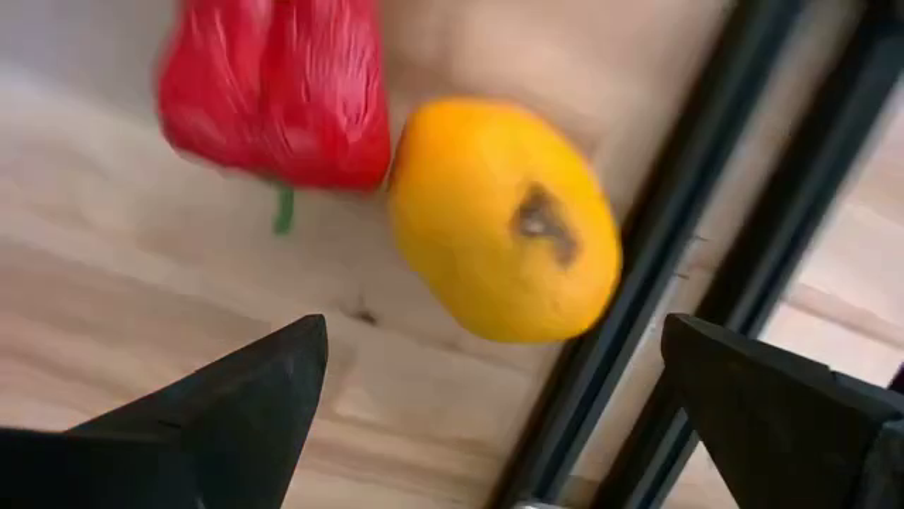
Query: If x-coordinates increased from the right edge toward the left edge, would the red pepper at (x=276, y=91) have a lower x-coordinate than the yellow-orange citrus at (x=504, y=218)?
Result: no
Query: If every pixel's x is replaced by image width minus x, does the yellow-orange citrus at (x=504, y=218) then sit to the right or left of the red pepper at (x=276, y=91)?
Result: left
